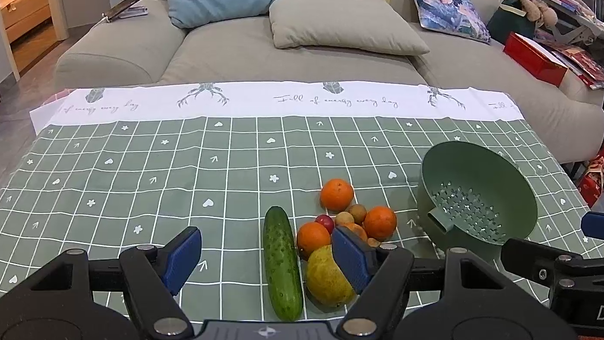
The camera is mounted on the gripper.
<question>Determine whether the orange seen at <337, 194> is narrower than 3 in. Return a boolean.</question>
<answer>true</answer>
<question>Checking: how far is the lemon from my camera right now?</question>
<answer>12.1 in</answer>
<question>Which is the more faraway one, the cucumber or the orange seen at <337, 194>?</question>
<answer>the orange</answer>
